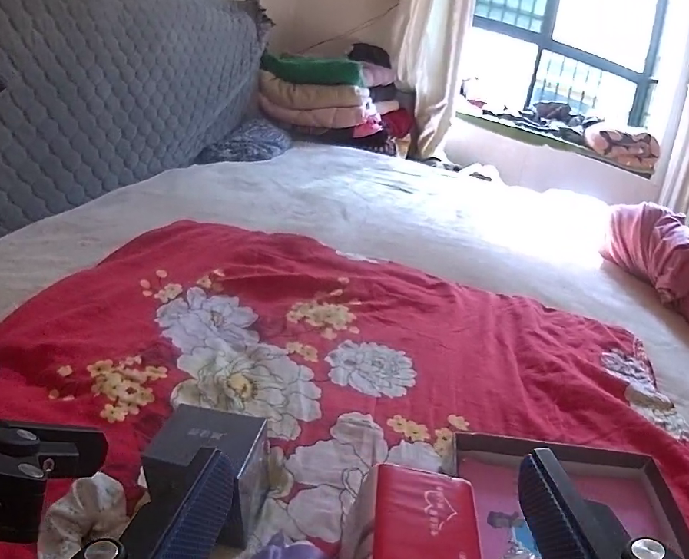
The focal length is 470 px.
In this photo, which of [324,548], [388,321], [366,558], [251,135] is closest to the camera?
[366,558]

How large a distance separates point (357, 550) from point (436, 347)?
15.28 inches

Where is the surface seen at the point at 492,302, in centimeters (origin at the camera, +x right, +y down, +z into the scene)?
(23.5, 3.5, 73.1)

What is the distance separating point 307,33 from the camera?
2.653m

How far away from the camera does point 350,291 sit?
26.80 inches

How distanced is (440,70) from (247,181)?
71.54 inches

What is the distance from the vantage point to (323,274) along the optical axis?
711mm

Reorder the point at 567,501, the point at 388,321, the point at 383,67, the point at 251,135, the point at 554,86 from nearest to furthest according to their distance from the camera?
1. the point at 567,501
2. the point at 388,321
3. the point at 251,135
4. the point at 383,67
5. the point at 554,86

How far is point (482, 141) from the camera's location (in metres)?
2.813

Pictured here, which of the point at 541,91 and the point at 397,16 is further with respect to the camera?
the point at 541,91

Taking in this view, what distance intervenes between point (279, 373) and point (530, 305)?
1.435 ft

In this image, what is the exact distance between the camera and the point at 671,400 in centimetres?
56.0

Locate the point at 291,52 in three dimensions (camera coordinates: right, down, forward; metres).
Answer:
(-0.339, -1.390, 2.658)

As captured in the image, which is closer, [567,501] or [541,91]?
[567,501]

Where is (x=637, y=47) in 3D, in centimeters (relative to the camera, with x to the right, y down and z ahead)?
(226.1, -193.9, 293.3)

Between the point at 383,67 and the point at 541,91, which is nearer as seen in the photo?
the point at 383,67

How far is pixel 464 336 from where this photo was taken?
0.634 meters

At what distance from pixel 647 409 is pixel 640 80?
362.9cm

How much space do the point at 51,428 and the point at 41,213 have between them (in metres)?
0.866

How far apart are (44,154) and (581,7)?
373.9 centimetres

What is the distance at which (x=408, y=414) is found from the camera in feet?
1.507

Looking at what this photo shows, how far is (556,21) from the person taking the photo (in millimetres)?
3020

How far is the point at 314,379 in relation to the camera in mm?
494
